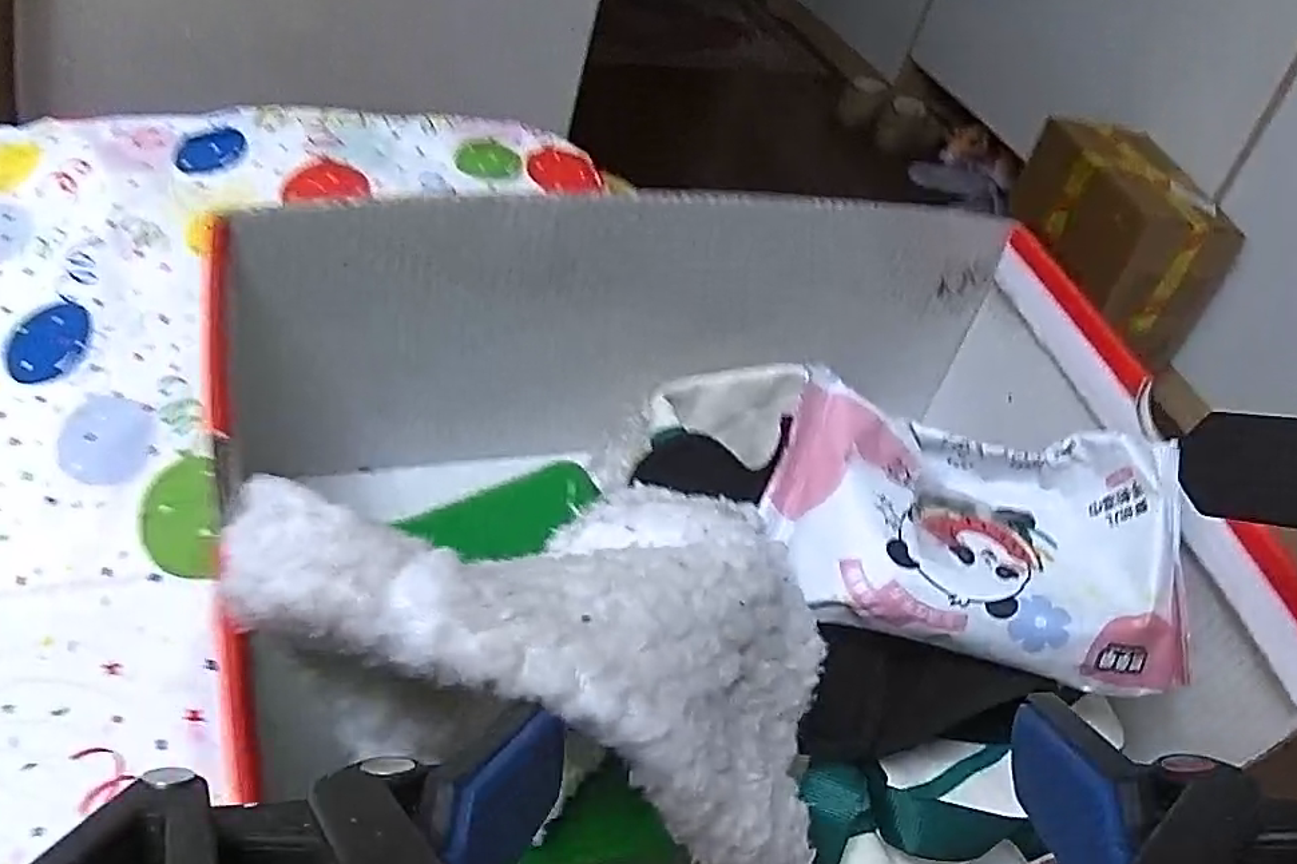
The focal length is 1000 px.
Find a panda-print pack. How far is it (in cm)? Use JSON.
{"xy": [1039, 563], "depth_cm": 26.8}
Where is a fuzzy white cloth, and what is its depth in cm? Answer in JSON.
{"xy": [661, 623], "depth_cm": 16.3}
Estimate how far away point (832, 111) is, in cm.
236.9
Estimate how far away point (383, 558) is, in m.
0.144
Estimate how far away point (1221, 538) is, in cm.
27.4
